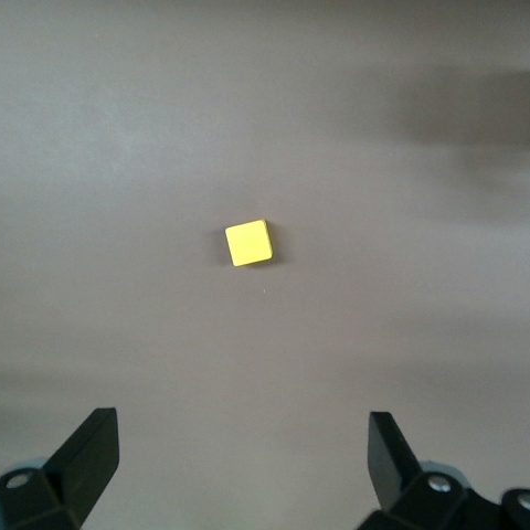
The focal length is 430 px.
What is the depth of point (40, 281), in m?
0.608
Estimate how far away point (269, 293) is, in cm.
59.5
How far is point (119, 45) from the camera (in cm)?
55.7
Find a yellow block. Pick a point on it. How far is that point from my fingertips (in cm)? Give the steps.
Where the fingertips would meet: pixel (247, 422), depth ≈ 16.4 cm
Yellow block: pixel (248, 240), depth ≈ 53.6 cm
Forward = object depth - fingertip depth = 53.6 - 16.4 = 37.2 cm
Right of the fingertips ≈ -2.2 cm
Down from the fingertips ≈ -9.3 cm
Total distance = √(forward² + right² + down²) = √(37.2² + (-2.2)² + (-9.3)²) = 38.4 cm
